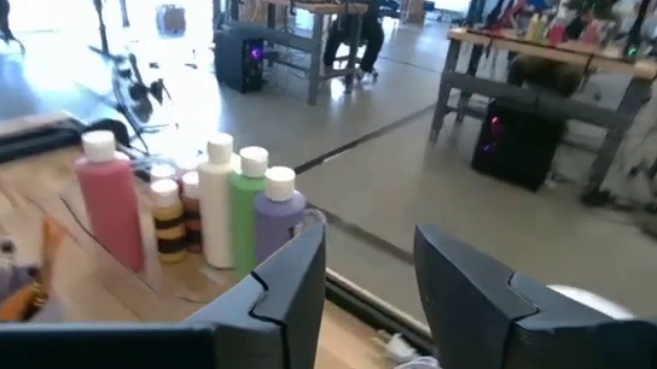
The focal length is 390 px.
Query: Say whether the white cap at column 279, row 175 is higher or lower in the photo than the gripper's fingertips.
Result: The white cap at column 279, row 175 is higher in the photo.
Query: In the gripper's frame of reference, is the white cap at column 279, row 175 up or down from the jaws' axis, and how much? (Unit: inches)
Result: It's 2.7 inches down.
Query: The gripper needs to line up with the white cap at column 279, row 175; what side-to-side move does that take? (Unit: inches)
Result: Probably 2.6 inches left.
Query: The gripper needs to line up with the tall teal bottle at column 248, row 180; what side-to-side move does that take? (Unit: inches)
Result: Probably 4.1 inches left.
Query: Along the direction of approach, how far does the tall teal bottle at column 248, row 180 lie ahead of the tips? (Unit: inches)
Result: Still 10.6 inches.
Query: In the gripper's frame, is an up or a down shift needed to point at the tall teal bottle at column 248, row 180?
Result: You'd move down.
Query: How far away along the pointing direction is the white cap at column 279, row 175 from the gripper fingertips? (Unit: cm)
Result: Still 23.8 centimeters.
